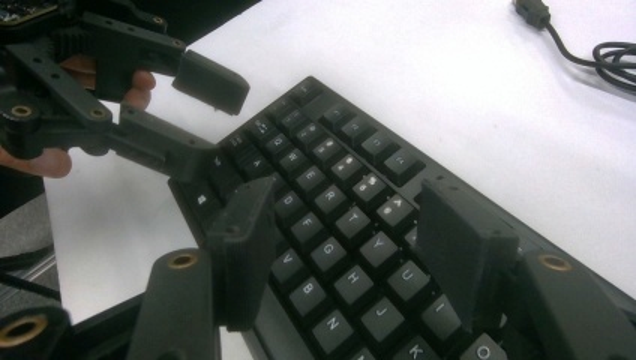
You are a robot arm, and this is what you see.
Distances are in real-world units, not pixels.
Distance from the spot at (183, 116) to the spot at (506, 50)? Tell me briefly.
Best guess: 0.260 meters.
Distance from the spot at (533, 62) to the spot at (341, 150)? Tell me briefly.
Best guess: 0.149 meters.
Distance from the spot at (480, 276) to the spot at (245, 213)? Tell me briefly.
Best guess: 0.055 meters.
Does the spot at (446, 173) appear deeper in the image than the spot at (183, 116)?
no
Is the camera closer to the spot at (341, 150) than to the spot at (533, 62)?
yes
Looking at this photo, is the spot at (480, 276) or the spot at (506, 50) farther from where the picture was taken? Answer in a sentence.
It's the spot at (506, 50).
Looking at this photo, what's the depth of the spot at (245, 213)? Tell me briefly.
Roughly 0.078 meters from the viewpoint.
